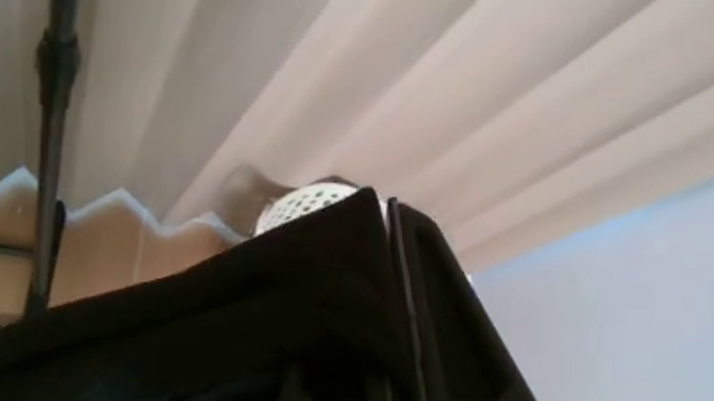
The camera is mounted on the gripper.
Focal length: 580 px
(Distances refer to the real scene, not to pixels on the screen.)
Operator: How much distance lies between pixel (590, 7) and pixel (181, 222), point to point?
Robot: 952 millimeters.
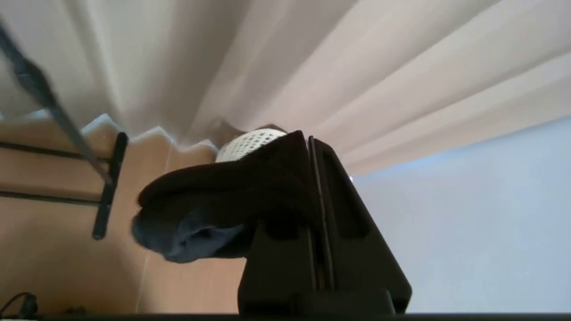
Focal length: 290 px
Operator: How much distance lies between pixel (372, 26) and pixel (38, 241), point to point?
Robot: 1187 millimeters.
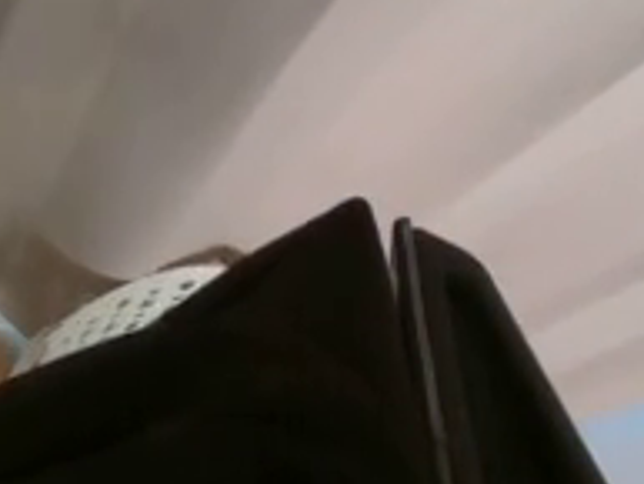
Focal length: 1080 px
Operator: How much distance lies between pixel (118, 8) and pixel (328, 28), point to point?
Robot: 122 millimeters.
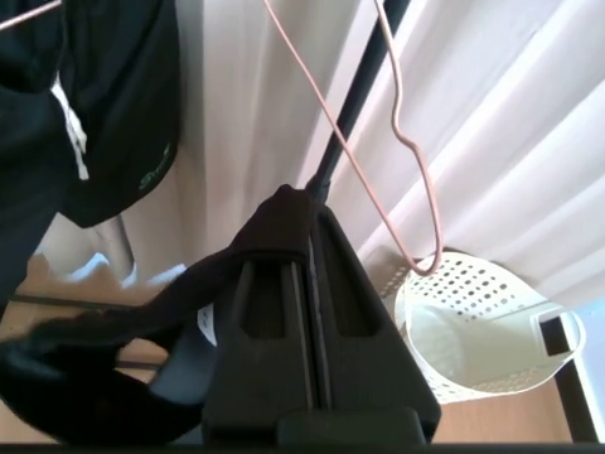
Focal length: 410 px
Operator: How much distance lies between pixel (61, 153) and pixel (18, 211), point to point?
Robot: 93 millimeters.
